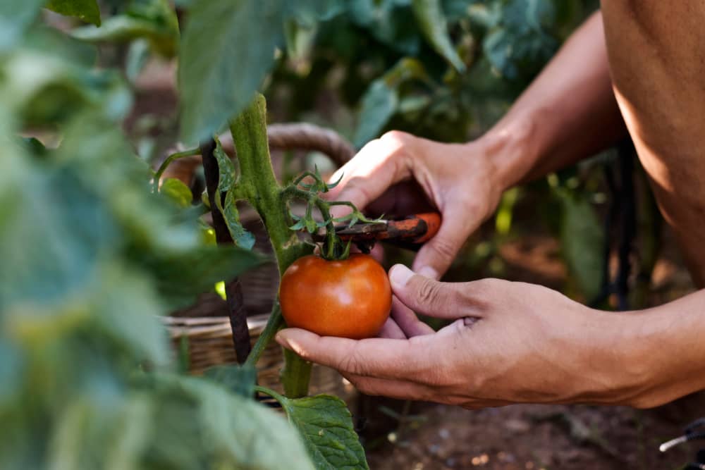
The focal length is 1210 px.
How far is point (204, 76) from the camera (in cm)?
54.7
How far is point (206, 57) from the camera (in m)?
0.55
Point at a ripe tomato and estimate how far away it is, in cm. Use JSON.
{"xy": [335, 296], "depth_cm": 75.2}
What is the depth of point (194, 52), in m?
0.55
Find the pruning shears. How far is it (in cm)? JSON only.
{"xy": [390, 232], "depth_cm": 81.7}
